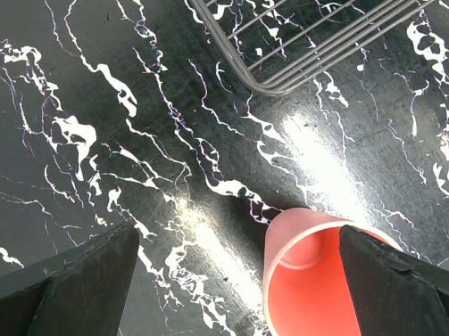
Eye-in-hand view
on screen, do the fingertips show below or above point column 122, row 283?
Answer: above
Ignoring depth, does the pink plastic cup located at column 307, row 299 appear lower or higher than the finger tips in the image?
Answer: lower
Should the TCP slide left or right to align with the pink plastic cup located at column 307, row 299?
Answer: right
